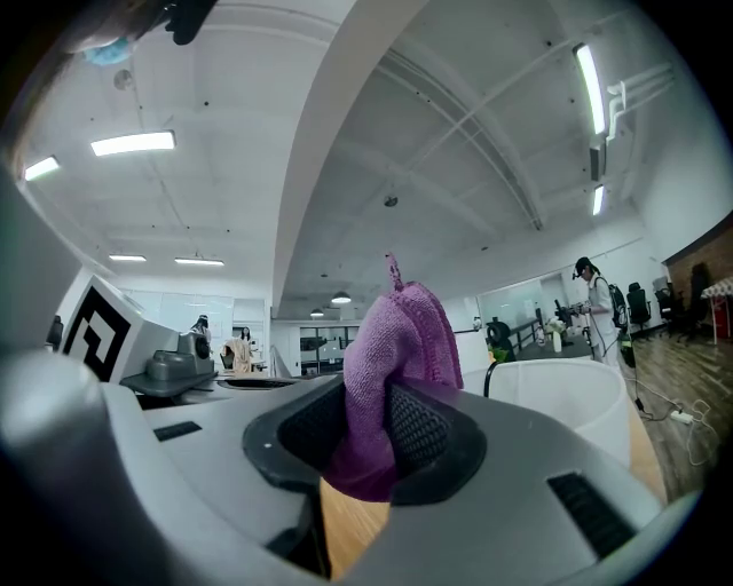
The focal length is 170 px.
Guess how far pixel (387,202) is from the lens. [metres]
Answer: 2.24 meters
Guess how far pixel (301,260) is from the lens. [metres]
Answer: 5.04 meters
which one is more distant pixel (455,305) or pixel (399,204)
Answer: Pixel (455,305)
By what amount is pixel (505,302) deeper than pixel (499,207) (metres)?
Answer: 1.93 meters
